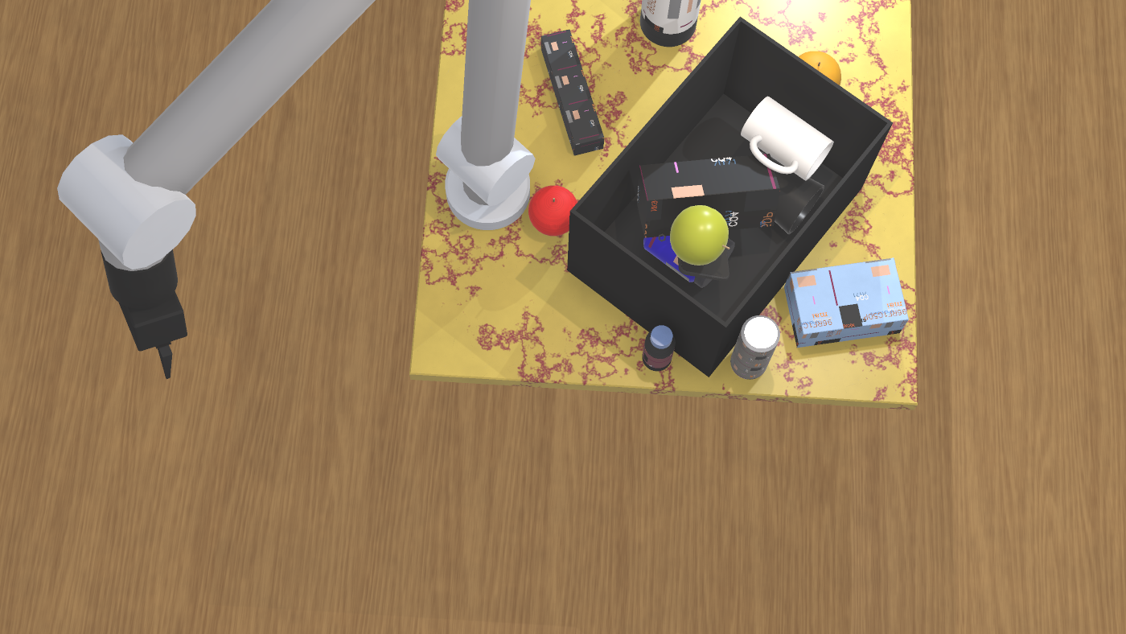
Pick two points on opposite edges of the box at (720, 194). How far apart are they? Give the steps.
True size ~ 19.6 cm
Edge pixels: (637, 202), (779, 189)
Apparent size = sqrt((779 - 637)**2 + (202 - 189)**2) = 143 px
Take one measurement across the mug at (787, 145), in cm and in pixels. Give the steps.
True size ~ 11.8 cm
Edge pixels: (749, 118), (818, 166)
Apparent size = sqrt((818 - 749)**2 + (166 - 118)**2) = 84 px
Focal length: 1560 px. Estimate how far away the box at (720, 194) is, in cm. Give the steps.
Distance from the camera = focal length * true size / apparent size = 1560 * 19.6 / 143 = 213.8 cm
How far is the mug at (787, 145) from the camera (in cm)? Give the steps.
Distance from the camera = focal length * true size / apparent size = 1560 * 11.8 / 84 = 219.1 cm
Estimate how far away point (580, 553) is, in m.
3.025
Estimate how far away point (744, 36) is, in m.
2.207
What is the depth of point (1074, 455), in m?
3.104
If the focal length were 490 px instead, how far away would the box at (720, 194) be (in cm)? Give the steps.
Distance from the camera = focal length * true size / apparent size = 490 * 19.6 / 143 = 67.2 cm
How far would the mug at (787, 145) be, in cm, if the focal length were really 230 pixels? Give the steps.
Distance from the camera = focal length * true size / apparent size = 230 * 11.8 / 84 = 32.3 cm
